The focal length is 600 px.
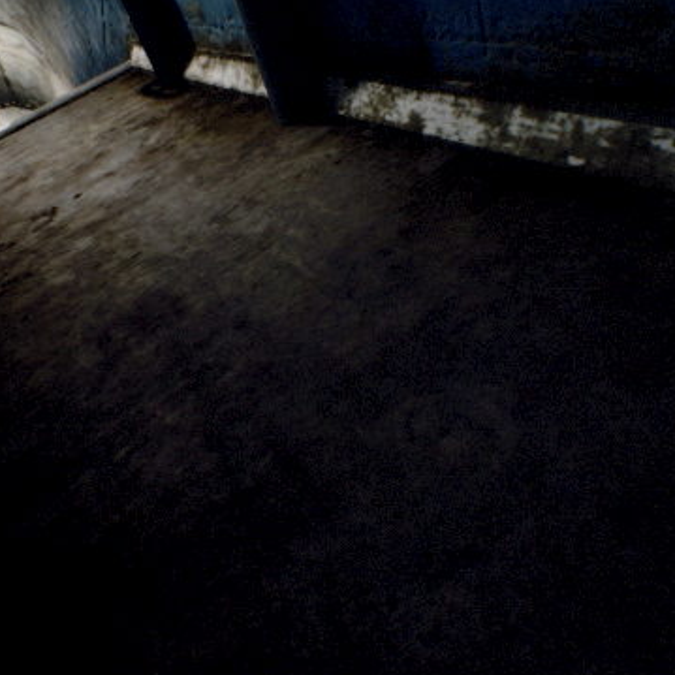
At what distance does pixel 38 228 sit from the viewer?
87.5 inches

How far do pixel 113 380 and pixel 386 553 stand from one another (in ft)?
2.60

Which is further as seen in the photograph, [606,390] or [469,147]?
[469,147]

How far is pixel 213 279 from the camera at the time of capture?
1.62 meters

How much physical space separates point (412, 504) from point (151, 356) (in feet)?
2.47

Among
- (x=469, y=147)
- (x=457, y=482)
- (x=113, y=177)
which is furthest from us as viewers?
(x=113, y=177)

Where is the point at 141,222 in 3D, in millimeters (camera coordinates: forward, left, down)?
(1996, 686, -400)

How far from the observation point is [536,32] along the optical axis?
140 centimetres

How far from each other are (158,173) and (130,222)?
0.35 meters

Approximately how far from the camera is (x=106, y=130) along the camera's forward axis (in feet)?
9.46

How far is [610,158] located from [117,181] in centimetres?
180

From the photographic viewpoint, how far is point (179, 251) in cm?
178

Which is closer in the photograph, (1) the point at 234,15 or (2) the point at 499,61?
(2) the point at 499,61

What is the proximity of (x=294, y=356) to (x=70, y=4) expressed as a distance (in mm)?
4426

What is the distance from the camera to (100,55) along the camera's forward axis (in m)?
4.42

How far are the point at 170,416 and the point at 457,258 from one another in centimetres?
73

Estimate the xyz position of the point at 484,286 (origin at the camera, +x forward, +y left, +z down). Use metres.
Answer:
(1.32, -0.30, -0.11)

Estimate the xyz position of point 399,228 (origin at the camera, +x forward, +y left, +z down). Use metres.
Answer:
(1.55, -0.15, -0.29)

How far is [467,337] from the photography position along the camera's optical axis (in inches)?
48.5

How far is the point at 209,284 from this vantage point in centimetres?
161

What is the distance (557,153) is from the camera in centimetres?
149

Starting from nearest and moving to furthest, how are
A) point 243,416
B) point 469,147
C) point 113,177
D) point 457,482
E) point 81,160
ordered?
point 457,482 < point 243,416 < point 469,147 < point 113,177 < point 81,160
